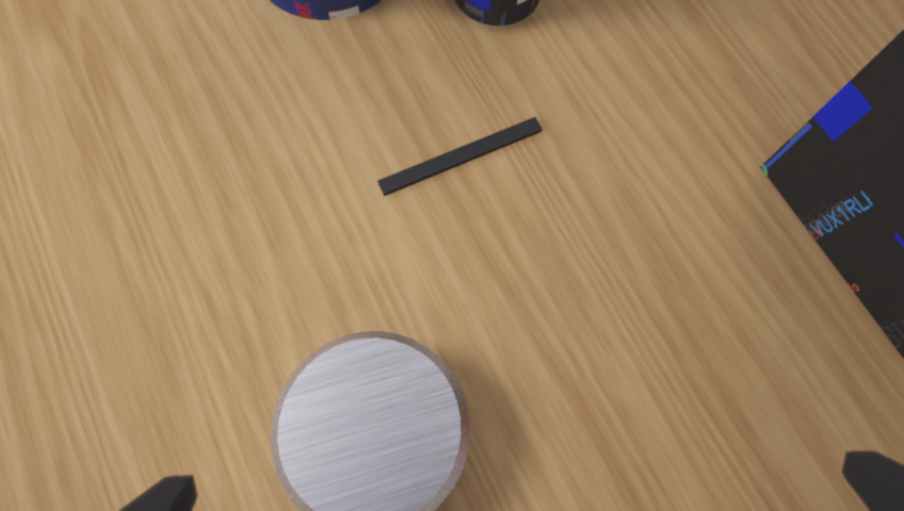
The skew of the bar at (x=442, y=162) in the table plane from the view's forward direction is 63°.
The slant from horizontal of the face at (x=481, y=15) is 90°.
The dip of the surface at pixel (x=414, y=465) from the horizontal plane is 0°.
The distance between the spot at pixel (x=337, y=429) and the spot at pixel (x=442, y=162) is 152 mm.
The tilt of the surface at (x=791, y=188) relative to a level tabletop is 90°.
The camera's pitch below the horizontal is 71°.
